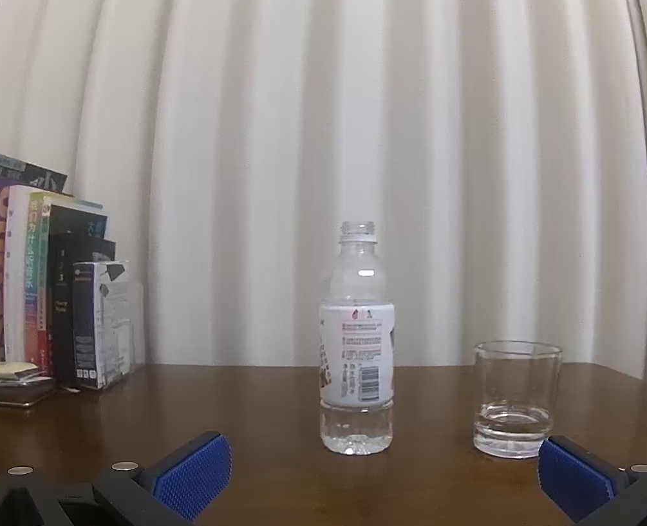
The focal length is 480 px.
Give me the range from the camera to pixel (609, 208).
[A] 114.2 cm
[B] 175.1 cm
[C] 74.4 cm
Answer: [C] 74.4 cm
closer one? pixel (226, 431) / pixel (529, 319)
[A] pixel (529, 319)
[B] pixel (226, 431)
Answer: [B] pixel (226, 431)
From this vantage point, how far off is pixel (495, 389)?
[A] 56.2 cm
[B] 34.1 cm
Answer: [B] 34.1 cm
